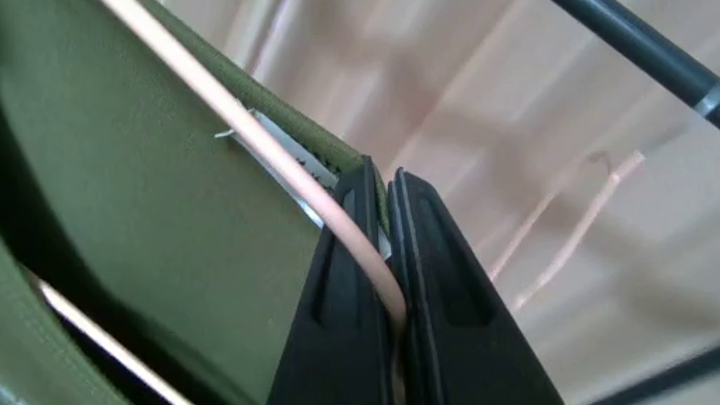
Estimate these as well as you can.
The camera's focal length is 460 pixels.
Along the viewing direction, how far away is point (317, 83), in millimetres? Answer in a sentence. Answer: From where the picture was taken, point (317, 83) is about 614 millimetres away.
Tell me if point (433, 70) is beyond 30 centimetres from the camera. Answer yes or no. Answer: yes
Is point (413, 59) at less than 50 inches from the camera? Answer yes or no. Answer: yes
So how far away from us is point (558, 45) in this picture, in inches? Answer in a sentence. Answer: The camera is separated from point (558, 45) by 18.9 inches.
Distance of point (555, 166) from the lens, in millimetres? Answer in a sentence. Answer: Looking through the camera, point (555, 166) is about 548 millimetres away.
